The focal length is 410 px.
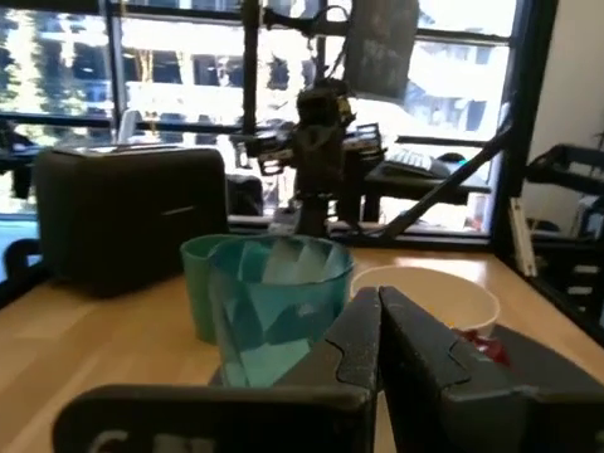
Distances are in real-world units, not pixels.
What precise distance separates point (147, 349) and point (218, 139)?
3318mm

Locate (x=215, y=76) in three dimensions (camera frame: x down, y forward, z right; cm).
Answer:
(-125.9, 348.9, -71.2)

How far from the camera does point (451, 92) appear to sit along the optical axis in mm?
3465

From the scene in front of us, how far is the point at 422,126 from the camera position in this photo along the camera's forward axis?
11.646ft

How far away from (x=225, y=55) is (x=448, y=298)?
3.441 m

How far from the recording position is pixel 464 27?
3.336 metres

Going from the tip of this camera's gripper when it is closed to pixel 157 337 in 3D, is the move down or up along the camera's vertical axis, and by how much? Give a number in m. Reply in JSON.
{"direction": "down", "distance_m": 0.101}

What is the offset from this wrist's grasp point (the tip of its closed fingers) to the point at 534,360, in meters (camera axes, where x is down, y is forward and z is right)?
(0.125, 0.308, 0.231)

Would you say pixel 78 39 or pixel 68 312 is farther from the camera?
pixel 78 39

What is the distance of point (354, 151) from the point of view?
1.971 feet

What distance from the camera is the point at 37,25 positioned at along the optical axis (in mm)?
3502

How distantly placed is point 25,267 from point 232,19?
330.1 cm

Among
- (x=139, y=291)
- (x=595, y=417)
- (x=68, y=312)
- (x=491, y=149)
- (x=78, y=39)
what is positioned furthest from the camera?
(x=78, y=39)

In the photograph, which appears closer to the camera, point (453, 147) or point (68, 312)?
point (68, 312)

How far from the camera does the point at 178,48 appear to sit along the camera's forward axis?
347.1 cm

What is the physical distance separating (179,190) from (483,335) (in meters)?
0.431

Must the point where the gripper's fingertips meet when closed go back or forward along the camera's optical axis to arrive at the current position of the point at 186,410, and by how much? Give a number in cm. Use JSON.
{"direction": "back", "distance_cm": 7.2}

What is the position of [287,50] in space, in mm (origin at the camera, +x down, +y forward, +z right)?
(-1343, 3143, -103)

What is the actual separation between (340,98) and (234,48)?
3137mm

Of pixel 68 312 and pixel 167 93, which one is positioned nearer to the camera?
pixel 68 312

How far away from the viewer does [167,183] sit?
1.855ft

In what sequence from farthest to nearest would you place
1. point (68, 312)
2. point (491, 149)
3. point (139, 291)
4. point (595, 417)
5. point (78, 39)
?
point (78, 39) → point (491, 149) → point (139, 291) → point (68, 312) → point (595, 417)

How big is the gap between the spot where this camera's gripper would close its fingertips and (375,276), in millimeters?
361

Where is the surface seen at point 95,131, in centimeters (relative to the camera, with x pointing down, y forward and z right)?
(-81.9, 366.8, -177.3)

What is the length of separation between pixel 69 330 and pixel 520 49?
78.0cm

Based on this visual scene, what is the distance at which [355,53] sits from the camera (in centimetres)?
109.5

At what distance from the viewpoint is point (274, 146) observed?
0.611 m
